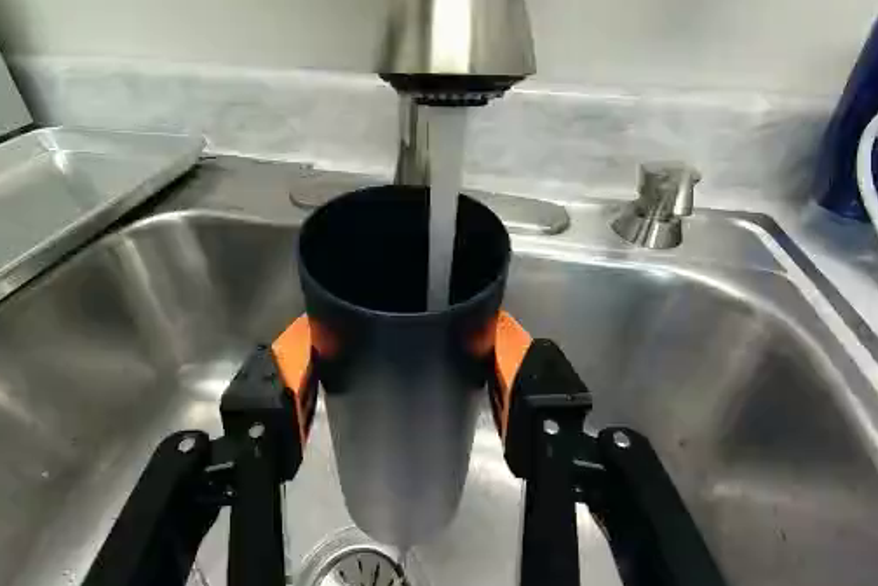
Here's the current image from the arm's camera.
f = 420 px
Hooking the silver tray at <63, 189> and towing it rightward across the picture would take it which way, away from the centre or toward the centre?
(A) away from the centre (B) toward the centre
B
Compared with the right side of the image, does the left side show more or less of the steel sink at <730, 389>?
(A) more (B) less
B
